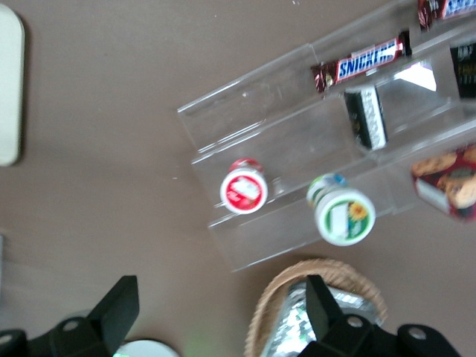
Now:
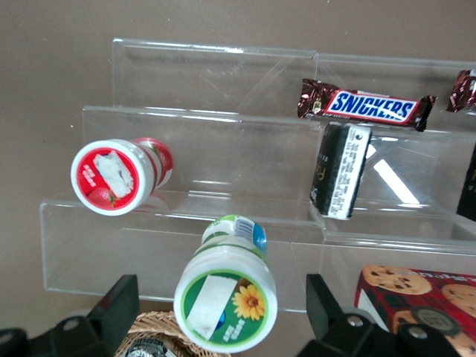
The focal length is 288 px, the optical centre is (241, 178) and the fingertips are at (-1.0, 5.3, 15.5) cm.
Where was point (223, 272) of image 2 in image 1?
[337, 204]
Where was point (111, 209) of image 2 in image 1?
[253, 207]
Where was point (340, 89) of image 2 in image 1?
[339, 61]
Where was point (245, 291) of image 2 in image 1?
[352, 206]
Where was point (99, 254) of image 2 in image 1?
[253, 238]
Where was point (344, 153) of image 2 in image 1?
[365, 109]
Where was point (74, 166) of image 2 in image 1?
[223, 195]
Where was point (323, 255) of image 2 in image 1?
[383, 173]
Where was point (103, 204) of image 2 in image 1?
[247, 207]
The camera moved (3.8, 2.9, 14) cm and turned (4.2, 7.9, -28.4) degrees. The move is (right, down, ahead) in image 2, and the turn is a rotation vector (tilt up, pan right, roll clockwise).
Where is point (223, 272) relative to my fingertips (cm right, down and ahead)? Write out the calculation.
Same point in image 1: (337, 204)
Lens distortion: small
With the camera's turn undone = (337, 204) rotated by (-4.2, -7.9, 28.4) degrees = (269, 256)
Disparity in x = 269 - 223 = 46 px
Pixels from centre = 269 - 241 = 28 px
Depth = (focal length * move right - pixels from centre * move ahead) / disparity = (288 * 3.8 - 28 * 14) / 46 = (1094.4 - 392) / 46 = 702.4 / 46 = 15.3 cm
Right of the camera = (x - centre x) * depth / focal length = (223 - 241) * 15.3 / 288 = -1.0 cm
Down from the camera = (y - centre y) * depth / focal length = (272 - 178) * 15.3 / 288 = 5.0 cm
Offset = (right, down, depth) - fingertips = (-1.0, 5.0, 15.3) - (-1.0, 5.3, 15.5) = (0.0, -0.3, -0.2) cm
Would the fingertips close on that exact spot? yes
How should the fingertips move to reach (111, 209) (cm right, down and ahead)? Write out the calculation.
Same point in image 1: (253, 207)
Lens distortion: small
With the camera's turn undone = (253, 207) rotated by (-4.2, -7.9, 28.4) degrees = (194, 220)
Disparity in x = 194 - 111 = 83 px
Pixels from centre = 194 - 241 = -47 px
Depth = (focal length * move right - pixels from centre * move ahead) / disparity = (288 * 3.8 - (-47) * 14) / 83 = (1094.4 - (-658)) / 83 = 1752.4 / 83 = 21.1 cm
Right of the camera = (x - centre x) * depth / focal length = (111 - 241) * 21.1 / 288 = -9.5 cm
Down from the camera = (y - centre y) * depth / focal length = (209 - 178) * 21.1 / 288 = 2.3 cm
Offset = (right, down, depth) - fingertips = (-9.5, 2.3, 21.1) - (-1.0, 5.3, 15.5) = (-8.5, -3.0, 5.6) cm
Would the fingertips close on that exact spot? no
